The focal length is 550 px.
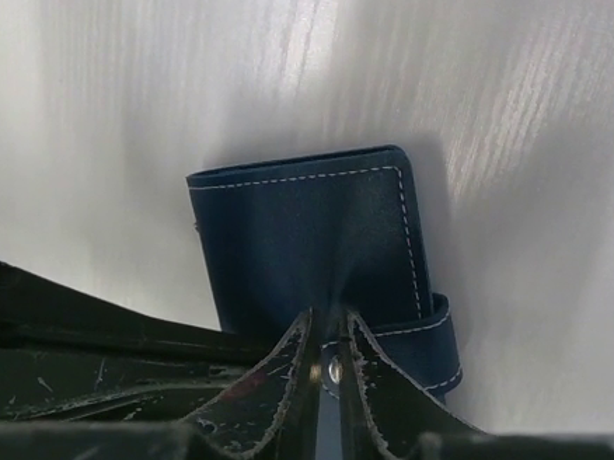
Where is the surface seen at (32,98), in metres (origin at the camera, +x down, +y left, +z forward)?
(-0.052, 0.109, 0.227)

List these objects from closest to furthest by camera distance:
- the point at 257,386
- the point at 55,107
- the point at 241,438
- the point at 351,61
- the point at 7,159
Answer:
the point at 241,438, the point at 257,386, the point at 351,61, the point at 55,107, the point at 7,159

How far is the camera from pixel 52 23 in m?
0.21

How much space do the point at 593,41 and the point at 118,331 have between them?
0.13 m

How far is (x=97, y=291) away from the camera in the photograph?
0.24m

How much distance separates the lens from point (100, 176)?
217 mm

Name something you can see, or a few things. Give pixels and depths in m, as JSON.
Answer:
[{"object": "dark navy-blue folding card holder", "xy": [309, 237], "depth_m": 0.156}]

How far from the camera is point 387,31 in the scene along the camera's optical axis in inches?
5.58

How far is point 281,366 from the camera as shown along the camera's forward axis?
0.331 ft

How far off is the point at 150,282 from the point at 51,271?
6.4 centimetres

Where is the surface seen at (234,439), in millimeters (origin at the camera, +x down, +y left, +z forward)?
(26, 9, 68)

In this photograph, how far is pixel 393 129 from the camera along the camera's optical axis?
0.485 feet

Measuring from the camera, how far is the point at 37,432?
0.03 meters

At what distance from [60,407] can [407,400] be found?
81mm

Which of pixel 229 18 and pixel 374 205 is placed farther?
pixel 229 18

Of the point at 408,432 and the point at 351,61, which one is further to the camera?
the point at 351,61

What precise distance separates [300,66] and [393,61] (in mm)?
29

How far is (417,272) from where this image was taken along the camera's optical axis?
0.14m
